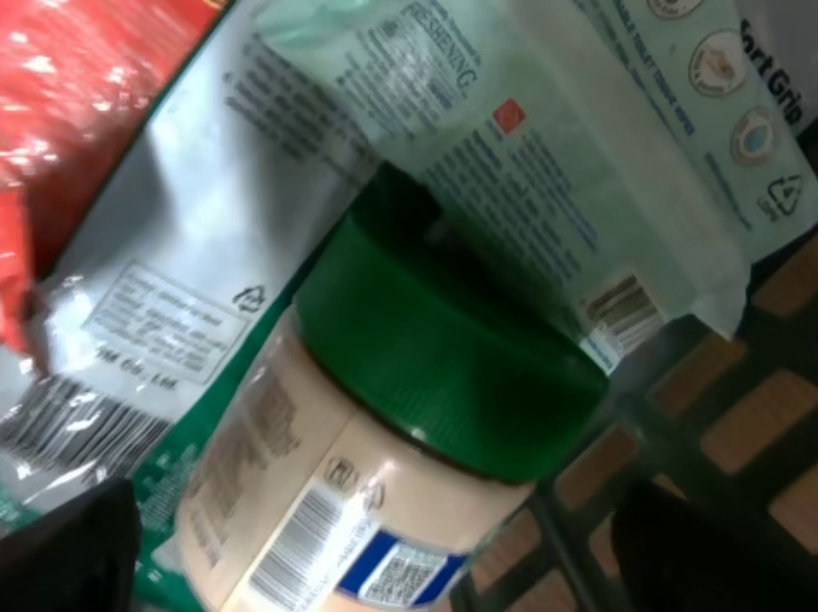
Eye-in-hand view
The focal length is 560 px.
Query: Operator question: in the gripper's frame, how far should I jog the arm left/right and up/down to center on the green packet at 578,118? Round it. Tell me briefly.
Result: Move 0.04 m to the right and 0.06 m up.
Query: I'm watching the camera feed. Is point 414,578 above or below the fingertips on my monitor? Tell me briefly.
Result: In the camera image, point 414,578 is below the fingertips.
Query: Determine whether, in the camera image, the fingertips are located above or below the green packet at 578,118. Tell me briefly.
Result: In the camera image, the fingertips are below the green packet at 578,118.
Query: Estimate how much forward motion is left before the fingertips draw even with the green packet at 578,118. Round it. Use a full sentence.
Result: The approach-axis offset between the TCP and the green packet at 578,118 is 0.05 m.
